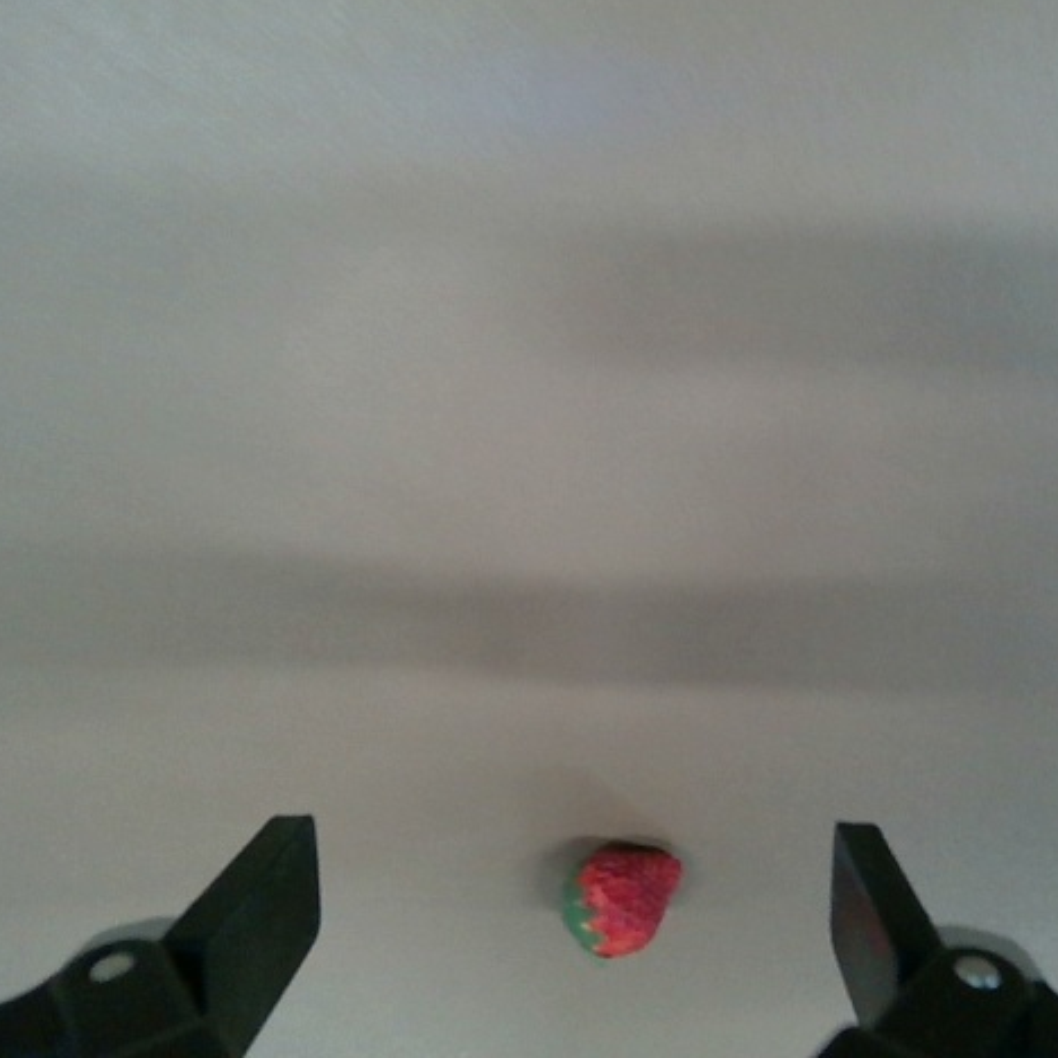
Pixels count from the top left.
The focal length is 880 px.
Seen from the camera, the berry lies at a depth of 26.6 cm.
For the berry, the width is 3.2 cm.
